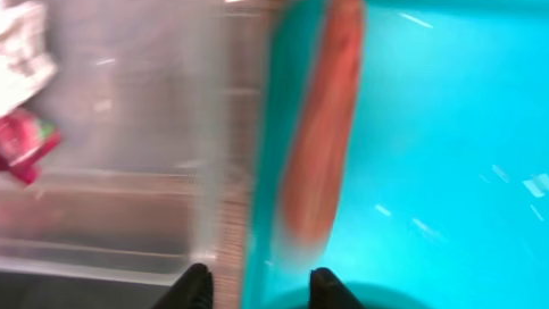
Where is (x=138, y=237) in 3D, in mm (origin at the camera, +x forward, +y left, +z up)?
(290, 109, -66)

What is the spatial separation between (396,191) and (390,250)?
0.047 m

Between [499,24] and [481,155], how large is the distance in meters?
0.078

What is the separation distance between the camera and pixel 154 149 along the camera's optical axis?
0.260m

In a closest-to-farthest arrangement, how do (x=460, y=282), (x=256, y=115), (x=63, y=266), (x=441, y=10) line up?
(x=441, y=10) → (x=256, y=115) → (x=460, y=282) → (x=63, y=266)

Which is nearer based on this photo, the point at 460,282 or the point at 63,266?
the point at 460,282

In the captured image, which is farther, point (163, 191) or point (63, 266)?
point (63, 266)

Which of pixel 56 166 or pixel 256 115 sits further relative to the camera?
pixel 56 166

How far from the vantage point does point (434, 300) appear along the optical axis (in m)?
0.278

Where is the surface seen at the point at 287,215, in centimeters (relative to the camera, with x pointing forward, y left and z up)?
(26.6, -0.9, -4.3)

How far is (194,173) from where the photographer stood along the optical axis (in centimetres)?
26.4

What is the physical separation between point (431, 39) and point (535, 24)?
55 mm

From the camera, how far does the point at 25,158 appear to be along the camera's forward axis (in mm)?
242

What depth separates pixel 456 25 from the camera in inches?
8.40

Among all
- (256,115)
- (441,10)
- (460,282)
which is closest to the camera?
(441,10)

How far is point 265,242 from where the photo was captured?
27.5 cm

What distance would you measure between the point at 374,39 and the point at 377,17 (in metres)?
0.012

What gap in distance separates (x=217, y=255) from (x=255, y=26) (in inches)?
6.76

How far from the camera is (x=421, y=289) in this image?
27.6 centimetres

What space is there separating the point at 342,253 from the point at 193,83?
6.34 inches

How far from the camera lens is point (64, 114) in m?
0.259

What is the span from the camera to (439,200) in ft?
0.822

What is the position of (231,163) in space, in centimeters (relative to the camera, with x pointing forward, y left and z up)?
(25.7, 3.0, -0.6)
